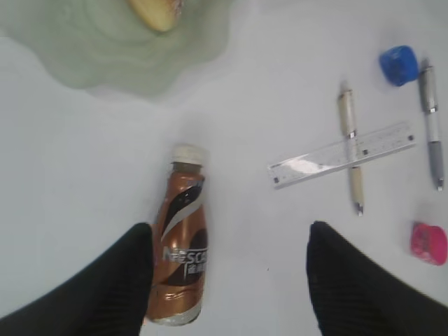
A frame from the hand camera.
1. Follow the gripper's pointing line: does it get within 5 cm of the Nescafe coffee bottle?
no
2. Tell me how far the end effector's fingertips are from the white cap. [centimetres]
21.4 cm
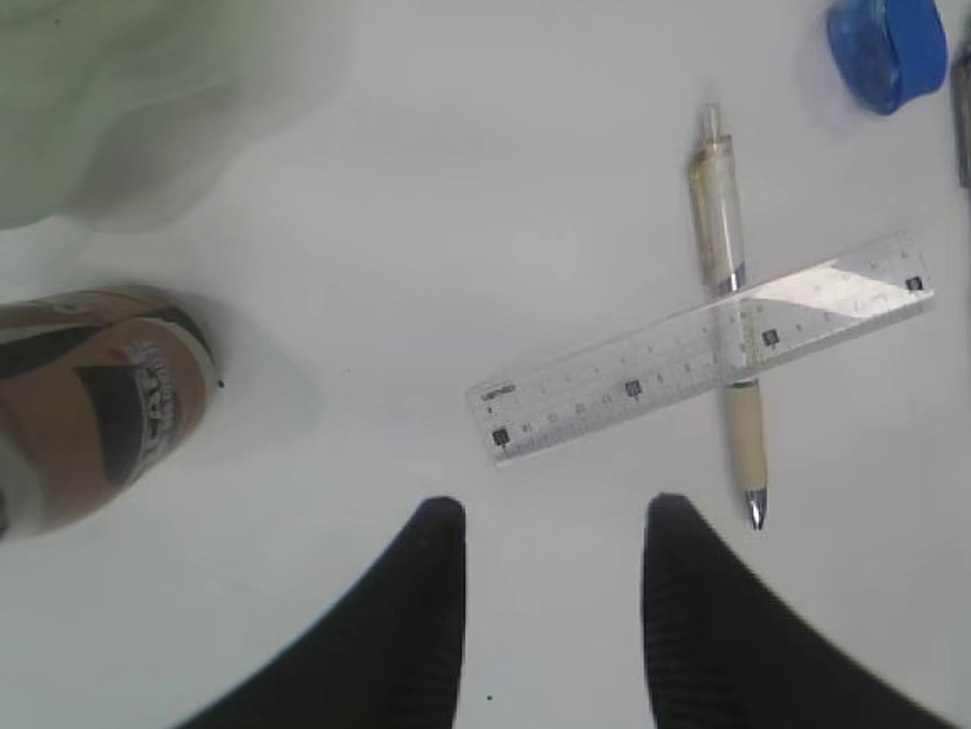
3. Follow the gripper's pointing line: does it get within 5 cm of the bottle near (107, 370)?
no
